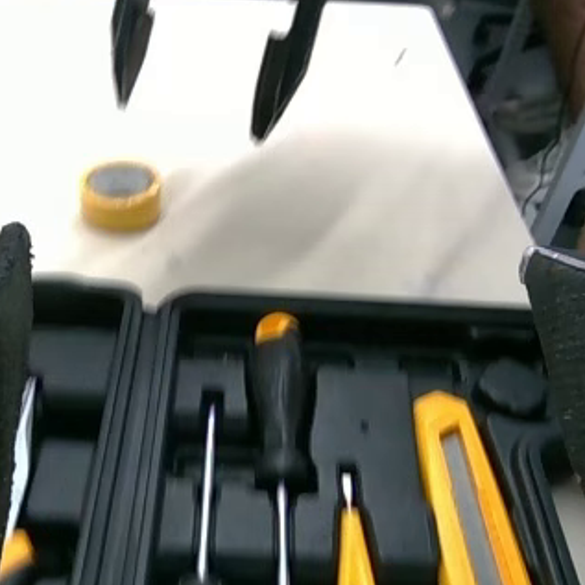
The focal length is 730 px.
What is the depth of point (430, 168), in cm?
49.7
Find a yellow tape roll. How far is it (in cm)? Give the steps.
Pixel: (122, 191)
Endpoints: (82, 196), (159, 196)
Apparent span = 159 - 82 = 77 px
Actual span ≈ 4.4 cm
Depth = focal length * actual span / apparent span = 730 * 4.4 / 77 = 41.7 cm
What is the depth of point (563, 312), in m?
0.090
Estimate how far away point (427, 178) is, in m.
0.488
